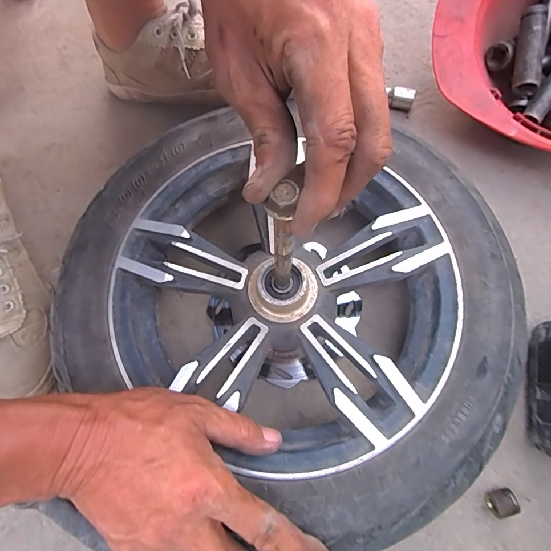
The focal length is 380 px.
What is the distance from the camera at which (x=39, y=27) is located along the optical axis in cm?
49.9

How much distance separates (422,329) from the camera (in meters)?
0.308

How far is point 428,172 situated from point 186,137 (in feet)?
0.709

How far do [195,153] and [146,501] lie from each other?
0.271m

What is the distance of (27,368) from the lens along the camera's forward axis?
34.5 cm

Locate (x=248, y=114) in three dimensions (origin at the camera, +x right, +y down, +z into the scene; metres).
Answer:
(-0.012, -0.075, 0.177)

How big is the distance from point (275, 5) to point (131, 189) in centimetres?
22.7

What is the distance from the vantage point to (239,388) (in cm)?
28.3

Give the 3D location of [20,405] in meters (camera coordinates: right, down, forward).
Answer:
(-0.140, 0.071, 0.209)

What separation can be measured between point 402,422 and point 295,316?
0.360 ft

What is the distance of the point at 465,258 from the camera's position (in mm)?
300

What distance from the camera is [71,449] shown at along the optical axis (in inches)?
8.50

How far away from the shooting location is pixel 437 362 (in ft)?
0.914

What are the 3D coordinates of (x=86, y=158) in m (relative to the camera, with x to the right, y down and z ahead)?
(-0.217, -0.134, 0.436)

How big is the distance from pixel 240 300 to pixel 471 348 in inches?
7.13

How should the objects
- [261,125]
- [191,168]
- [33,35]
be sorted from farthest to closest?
[33,35] → [191,168] → [261,125]

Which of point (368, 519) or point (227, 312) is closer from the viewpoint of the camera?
point (368, 519)

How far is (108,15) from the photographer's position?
0.349 meters

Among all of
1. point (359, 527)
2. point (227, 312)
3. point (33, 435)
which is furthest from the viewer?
point (227, 312)

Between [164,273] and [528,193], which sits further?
[528,193]

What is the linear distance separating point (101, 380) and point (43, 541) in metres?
0.173

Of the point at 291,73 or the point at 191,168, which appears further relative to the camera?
the point at 191,168

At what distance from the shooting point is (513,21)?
0.401 m
